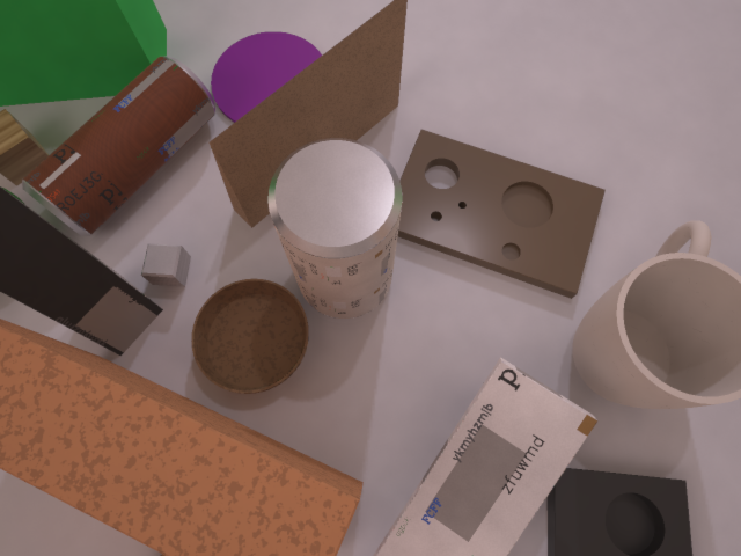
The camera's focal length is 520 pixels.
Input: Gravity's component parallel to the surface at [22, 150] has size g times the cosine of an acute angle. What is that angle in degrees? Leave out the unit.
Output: 1
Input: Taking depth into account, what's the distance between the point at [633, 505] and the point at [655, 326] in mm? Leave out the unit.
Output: 116
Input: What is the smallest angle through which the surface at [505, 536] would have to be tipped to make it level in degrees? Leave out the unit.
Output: 22
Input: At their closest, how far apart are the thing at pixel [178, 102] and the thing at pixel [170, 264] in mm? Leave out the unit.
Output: 37
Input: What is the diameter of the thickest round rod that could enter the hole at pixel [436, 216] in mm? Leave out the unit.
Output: 8
